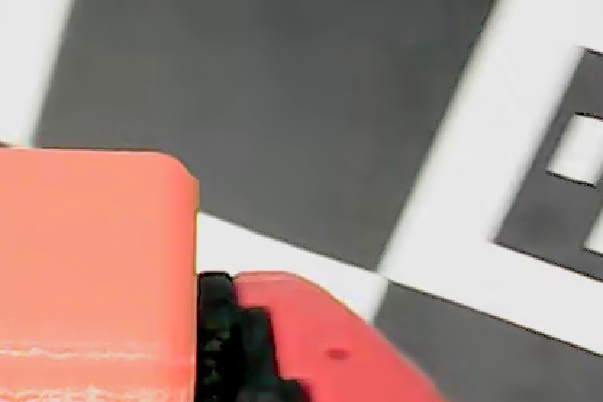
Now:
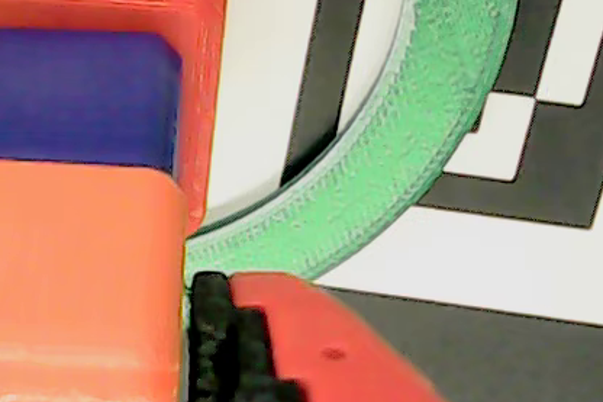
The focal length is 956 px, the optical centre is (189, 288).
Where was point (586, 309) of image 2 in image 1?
out of view
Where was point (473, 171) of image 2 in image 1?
out of view
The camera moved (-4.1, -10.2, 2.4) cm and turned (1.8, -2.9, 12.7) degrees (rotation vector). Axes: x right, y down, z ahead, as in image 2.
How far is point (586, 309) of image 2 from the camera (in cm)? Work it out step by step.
In image 1: out of view, so can't triangulate
Depth by eye ≈ 11.8 cm
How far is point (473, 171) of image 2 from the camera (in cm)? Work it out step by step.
In image 1: out of view, so can't triangulate
Depth by eye ≈ 11.1 cm
